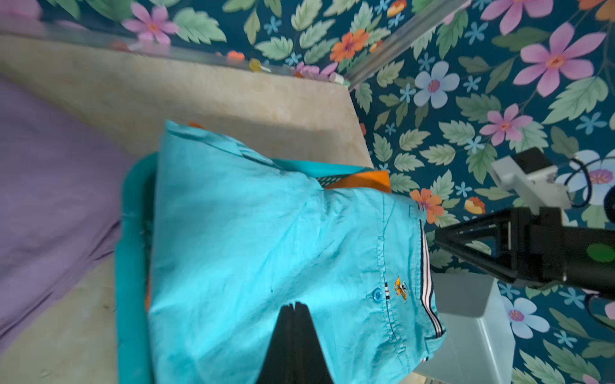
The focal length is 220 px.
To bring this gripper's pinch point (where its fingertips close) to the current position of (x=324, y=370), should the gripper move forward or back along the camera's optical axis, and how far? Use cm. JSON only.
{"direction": "back", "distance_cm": 3.5}

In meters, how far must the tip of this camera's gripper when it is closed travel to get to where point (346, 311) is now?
0.169

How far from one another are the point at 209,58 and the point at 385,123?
17.60 inches

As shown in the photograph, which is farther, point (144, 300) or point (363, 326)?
point (363, 326)

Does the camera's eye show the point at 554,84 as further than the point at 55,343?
Yes

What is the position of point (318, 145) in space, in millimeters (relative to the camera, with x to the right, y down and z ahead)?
(37, -90, 450)

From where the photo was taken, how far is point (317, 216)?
0.724 ft

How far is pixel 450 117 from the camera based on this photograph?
0.482m

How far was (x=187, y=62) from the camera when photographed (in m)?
0.313

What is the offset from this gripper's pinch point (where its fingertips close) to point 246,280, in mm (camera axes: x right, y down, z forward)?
(-40, 11, 63)

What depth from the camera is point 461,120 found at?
0.470 meters

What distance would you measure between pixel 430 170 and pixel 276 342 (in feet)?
1.904

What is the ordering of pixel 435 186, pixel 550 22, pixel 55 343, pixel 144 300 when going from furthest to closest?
pixel 435 186 > pixel 550 22 > pixel 55 343 > pixel 144 300

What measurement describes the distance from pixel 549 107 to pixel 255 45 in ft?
1.745

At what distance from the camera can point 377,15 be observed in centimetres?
41.6

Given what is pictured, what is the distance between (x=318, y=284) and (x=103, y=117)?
287mm

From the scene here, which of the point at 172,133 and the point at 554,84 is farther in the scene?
the point at 554,84

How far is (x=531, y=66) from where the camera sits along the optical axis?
383 mm

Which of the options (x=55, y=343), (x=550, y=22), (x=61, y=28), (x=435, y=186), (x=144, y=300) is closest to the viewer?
(x=144, y=300)

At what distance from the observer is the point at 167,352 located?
12.6 centimetres

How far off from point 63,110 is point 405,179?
25.26 inches

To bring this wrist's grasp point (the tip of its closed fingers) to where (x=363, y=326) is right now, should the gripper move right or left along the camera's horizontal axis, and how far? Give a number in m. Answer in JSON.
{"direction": "right", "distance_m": 0.072}

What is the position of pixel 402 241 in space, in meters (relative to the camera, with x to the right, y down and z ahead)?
(0.153, 0.071, 0.323)

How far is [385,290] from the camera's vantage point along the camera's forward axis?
0.284 metres

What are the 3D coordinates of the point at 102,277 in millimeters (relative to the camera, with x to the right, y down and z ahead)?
(-191, 77, 206)

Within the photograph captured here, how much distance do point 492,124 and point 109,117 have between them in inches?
25.13

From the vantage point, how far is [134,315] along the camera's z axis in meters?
0.138
